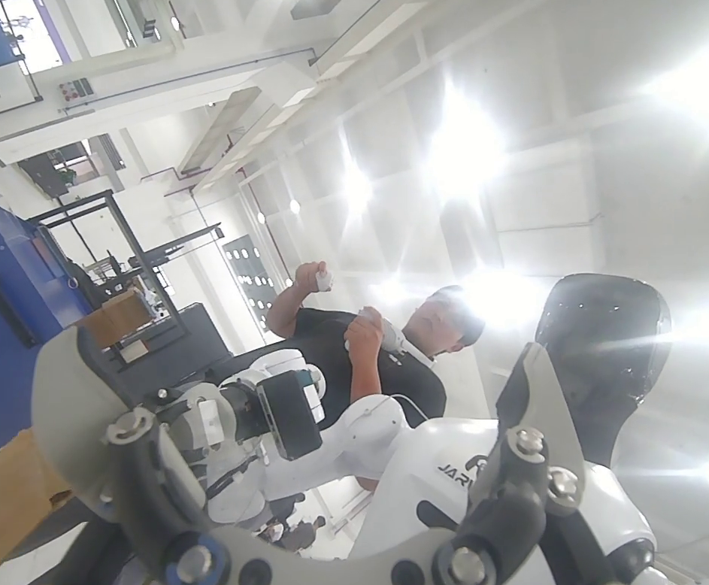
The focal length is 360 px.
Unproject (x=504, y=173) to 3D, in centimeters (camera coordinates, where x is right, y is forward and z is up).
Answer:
(224.1, 562.8, 176.9)

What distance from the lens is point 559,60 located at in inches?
187.50

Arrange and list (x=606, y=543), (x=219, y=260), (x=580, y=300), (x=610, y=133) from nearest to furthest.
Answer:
1. (x=606, y=543)
2. (x=580, y=300)
3. (x=610, y=133)
4. (x=219, y=260)

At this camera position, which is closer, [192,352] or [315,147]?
[192,352]

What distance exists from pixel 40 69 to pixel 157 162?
2478 millimetres

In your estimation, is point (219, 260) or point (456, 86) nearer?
point (456, 86)

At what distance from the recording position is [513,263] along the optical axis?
5.774 metres

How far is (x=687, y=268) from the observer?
4129 mm

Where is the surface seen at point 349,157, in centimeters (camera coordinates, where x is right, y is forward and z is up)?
(-9.0, 705.6, 253.5)

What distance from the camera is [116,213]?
1.688m

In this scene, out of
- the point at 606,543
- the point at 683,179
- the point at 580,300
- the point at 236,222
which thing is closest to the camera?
the point at 606,543

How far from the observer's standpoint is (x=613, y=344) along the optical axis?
476mm

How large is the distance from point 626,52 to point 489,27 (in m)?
1.971

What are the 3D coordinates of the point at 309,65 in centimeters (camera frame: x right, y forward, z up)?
(-82.6, 682.8, 413.4)

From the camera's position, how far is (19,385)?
0.571 metres

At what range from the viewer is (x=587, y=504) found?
37.7cm

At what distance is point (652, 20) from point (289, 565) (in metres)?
5.534

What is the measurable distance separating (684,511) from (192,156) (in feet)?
32.596

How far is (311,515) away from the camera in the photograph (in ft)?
21.635

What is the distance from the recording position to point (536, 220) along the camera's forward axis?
5476 millimetres

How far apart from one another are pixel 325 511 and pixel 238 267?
203.74 inches

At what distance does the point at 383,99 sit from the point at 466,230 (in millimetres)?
2728

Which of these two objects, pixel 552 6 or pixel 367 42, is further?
pixel 367 42
